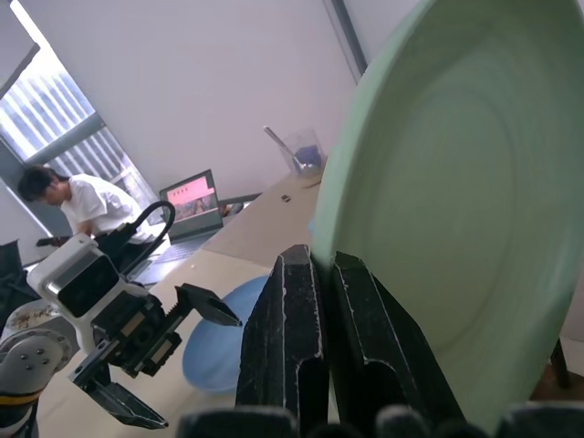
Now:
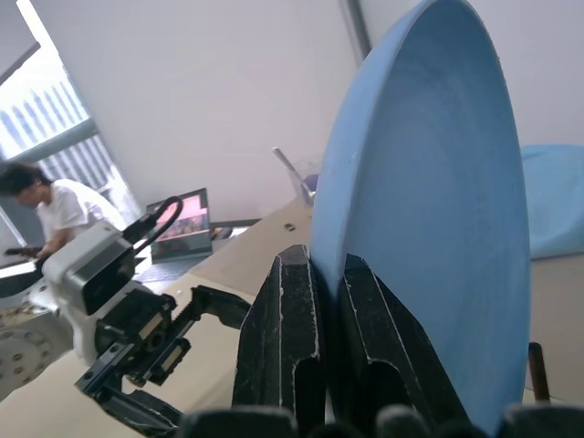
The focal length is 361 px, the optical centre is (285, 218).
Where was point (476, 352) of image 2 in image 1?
hidden
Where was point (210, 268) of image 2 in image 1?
[217, 244]
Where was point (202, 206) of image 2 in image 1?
[209, 186]
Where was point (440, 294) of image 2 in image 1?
hidden
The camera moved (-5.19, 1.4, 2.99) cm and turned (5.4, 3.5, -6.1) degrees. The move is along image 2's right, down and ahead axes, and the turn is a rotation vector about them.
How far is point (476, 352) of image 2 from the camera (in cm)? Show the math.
In image 1: hidden, so can't triangulate
Estimated depth ≈ 18.3 cm
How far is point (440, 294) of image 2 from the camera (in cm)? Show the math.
In image 1: hidden, so can't triangulate
Estimated depth ≈ 17.2 cm
